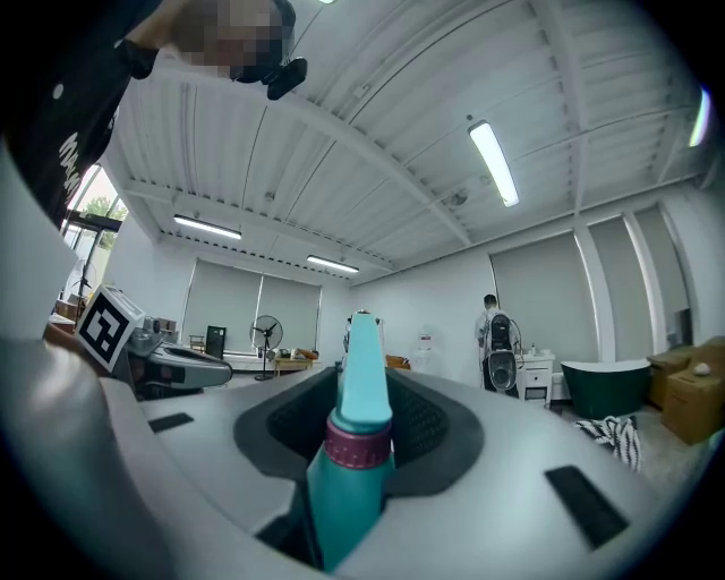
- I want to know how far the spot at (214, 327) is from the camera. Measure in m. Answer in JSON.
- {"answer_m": 2.739}
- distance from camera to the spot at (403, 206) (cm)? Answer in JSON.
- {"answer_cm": 222.4}
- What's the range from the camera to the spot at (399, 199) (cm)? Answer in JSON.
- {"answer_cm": 210.2}
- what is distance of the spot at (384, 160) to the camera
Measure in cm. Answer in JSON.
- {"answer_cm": 137.5}
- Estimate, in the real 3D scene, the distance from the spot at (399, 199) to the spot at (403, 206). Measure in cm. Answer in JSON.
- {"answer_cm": 15.5}
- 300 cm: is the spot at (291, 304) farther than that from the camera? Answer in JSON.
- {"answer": true}
